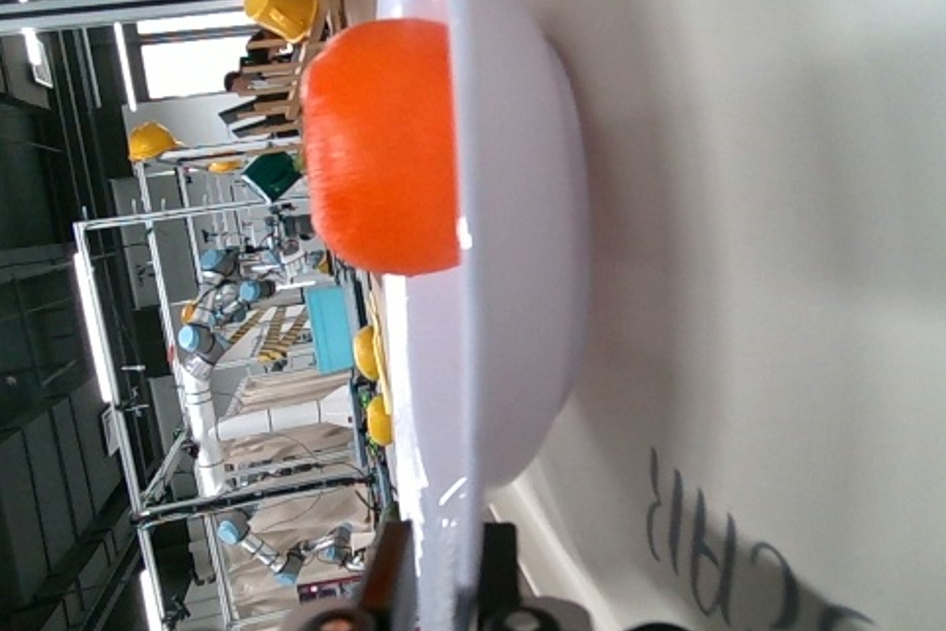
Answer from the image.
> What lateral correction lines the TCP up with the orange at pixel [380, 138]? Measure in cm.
Roughly 1.8 cm to the left for the orange at pixel [380, 138].
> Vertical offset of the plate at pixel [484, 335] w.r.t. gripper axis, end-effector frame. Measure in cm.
5.6 cm up in the wrist view.
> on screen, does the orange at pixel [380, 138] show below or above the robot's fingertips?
The orange at pixel [380, 138] appears above the robot's fingertips in the photo.
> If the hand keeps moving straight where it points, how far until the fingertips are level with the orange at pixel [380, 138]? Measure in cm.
Around 3.9 cm forward.
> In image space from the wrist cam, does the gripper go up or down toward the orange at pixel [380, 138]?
Up, toward the orange at pixel [380, 138].
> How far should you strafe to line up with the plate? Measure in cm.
Around 0.9 cm to the right.
